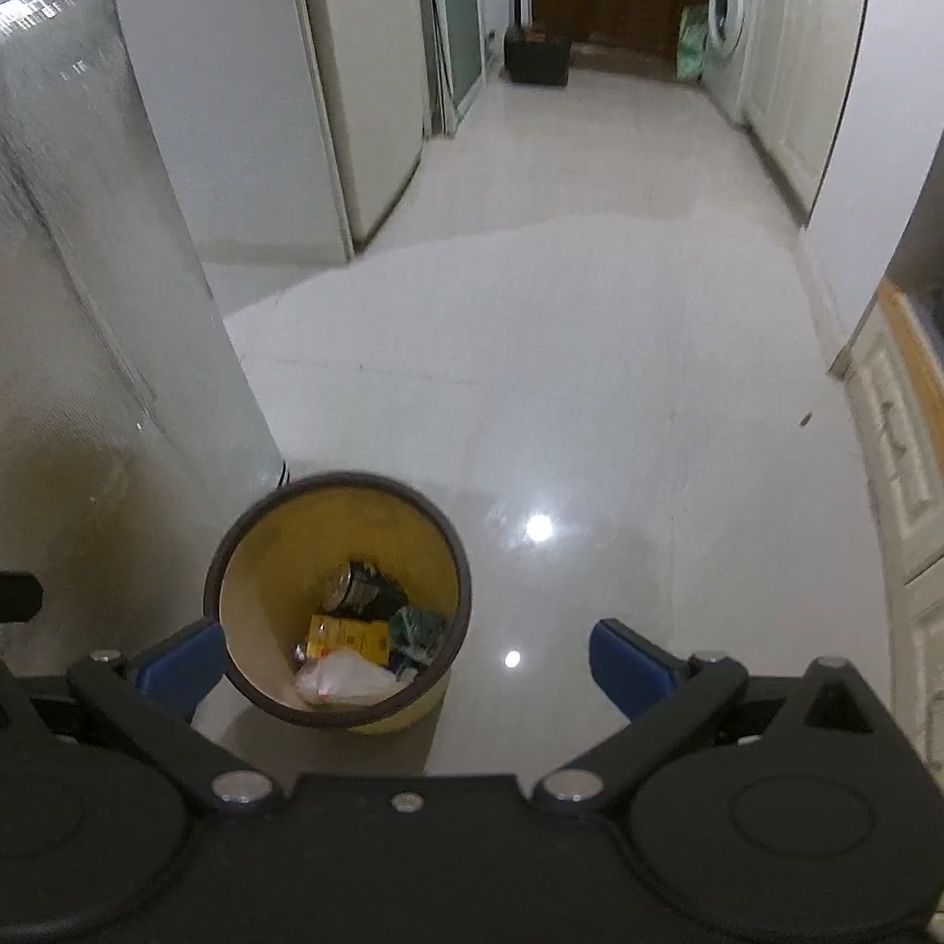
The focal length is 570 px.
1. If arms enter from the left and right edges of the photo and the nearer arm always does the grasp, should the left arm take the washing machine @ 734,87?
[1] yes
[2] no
2
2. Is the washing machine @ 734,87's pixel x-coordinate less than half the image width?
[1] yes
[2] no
2
